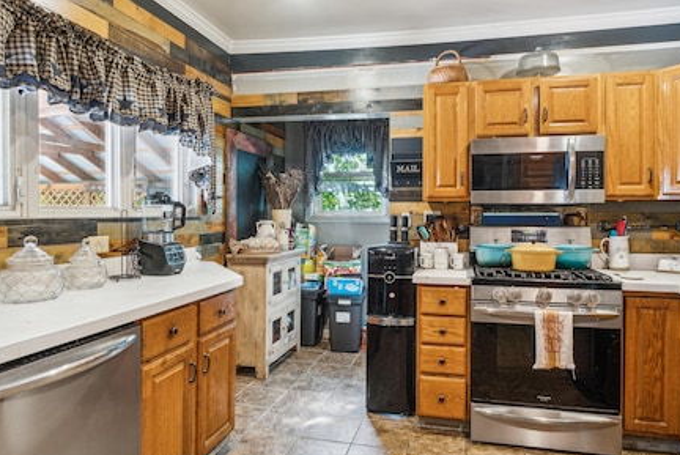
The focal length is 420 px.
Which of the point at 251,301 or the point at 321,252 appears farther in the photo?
the point at 321,252

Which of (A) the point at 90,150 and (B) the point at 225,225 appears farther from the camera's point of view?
(B) the point at 225,225

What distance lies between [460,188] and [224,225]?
196 cm

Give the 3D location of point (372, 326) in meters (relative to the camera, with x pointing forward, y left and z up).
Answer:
(2.77, -0.22, -0.64)

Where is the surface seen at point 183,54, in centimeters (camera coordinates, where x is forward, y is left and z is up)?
(299, 108, 121)

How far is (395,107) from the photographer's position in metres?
3.25

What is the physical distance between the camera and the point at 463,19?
2943 millimetres

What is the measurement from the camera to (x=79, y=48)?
6.74ft

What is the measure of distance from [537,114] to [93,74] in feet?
8.47

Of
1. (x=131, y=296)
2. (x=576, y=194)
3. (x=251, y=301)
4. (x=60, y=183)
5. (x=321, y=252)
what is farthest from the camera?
(x=321, y=252)

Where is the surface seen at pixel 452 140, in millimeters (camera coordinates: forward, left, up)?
(2849, -790, 606)

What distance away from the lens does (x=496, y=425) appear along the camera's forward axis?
2.39 meters

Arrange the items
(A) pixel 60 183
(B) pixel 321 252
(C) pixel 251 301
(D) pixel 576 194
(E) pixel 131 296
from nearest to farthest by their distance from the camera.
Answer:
(E) pixel 131 296 → (A) pixel 60 183 → (D) pixel 576 194 → (C) pixel 251 301 → (B) pixel 321 252

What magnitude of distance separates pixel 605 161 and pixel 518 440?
180cm

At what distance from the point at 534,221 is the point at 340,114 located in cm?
170

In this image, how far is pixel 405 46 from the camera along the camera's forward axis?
3.22 m

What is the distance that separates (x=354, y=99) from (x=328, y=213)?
5.89ft

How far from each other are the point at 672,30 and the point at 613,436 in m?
2.67

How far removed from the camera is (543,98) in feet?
8.80

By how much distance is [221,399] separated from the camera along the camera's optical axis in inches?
89.2

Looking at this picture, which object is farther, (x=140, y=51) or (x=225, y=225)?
(x=225, y=225)

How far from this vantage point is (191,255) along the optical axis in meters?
3.05

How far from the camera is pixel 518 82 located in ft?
8.91
